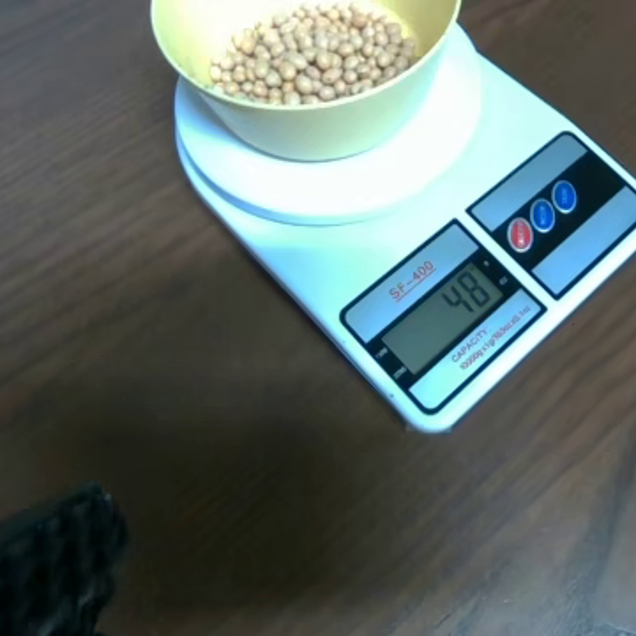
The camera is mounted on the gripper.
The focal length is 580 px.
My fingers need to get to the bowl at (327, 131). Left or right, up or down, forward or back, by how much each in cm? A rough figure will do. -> Move the gripper 3 centimeters to the left, 4 centimeters up and 15 centimeters forward.
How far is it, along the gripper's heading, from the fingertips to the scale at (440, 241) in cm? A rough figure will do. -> About 16 centimeters, forward only.
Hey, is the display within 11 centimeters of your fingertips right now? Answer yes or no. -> No
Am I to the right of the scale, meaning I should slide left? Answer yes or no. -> No
